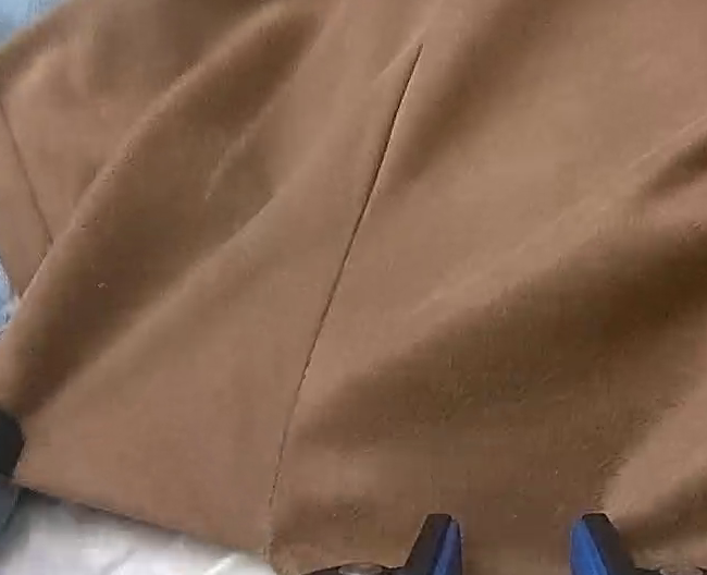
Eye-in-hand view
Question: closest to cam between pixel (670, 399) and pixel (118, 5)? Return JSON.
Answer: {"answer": "pixel (670, 399)"}

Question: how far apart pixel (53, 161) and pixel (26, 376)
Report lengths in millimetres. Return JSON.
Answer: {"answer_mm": 66}

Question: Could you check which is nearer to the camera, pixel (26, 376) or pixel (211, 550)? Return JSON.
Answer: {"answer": "pixel (211, 550)"}

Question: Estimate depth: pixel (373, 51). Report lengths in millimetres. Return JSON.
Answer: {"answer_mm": 227}

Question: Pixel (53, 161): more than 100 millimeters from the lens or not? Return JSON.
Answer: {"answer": true}

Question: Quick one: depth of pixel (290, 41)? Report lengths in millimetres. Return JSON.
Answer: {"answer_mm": 243}

